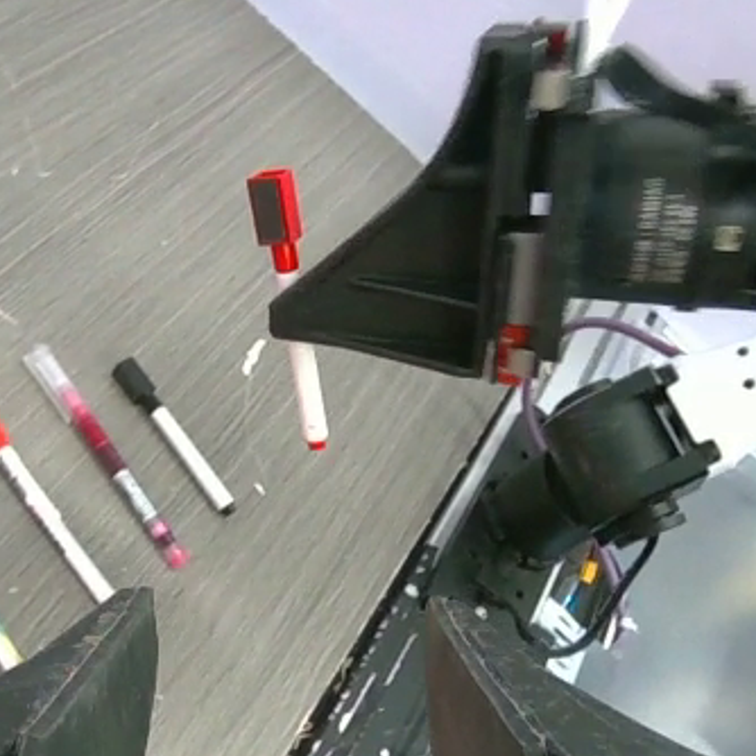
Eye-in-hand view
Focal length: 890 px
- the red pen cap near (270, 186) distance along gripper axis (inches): 7.5
